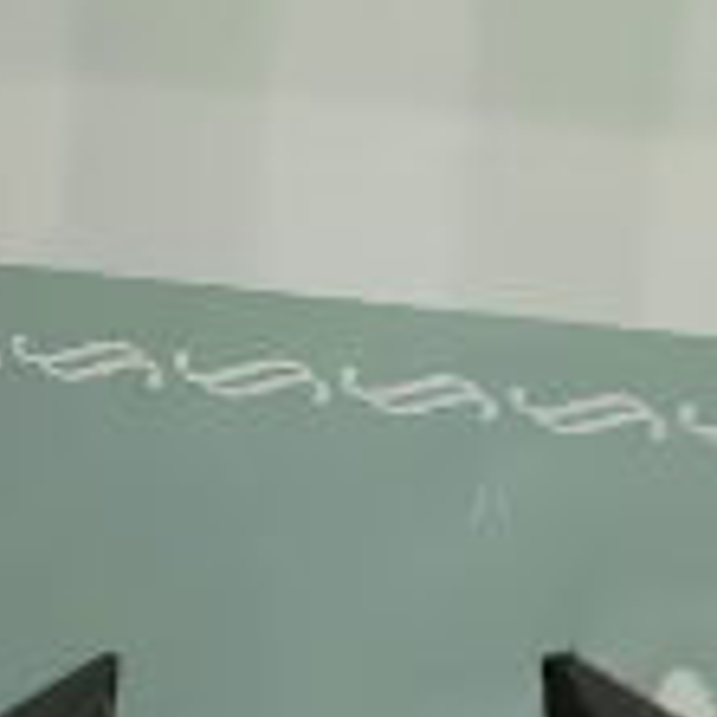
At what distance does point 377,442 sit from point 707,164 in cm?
8.9

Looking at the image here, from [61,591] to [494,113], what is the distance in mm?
140

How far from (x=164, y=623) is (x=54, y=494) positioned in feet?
0.125

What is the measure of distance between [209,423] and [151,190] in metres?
0.051

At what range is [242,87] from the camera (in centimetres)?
30.1

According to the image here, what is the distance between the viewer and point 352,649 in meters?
0.329

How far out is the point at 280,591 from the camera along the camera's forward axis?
1.070 feet

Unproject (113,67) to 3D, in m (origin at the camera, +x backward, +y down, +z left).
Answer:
(-0.300, -0.059, 0.050)

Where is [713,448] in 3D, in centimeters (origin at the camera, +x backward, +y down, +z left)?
(-31.6, 1.9, -7.5)

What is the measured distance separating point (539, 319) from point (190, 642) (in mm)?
106

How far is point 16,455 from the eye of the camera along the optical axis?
0.320 metres

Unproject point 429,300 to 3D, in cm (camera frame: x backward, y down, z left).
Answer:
(-31.1, -1.2, -1.5)

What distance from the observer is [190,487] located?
321 mm

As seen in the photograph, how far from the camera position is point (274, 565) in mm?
325

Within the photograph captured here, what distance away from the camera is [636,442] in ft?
1.038

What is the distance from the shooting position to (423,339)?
0.313 metres

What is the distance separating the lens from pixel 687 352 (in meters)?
0.311

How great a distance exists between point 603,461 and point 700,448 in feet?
0.067
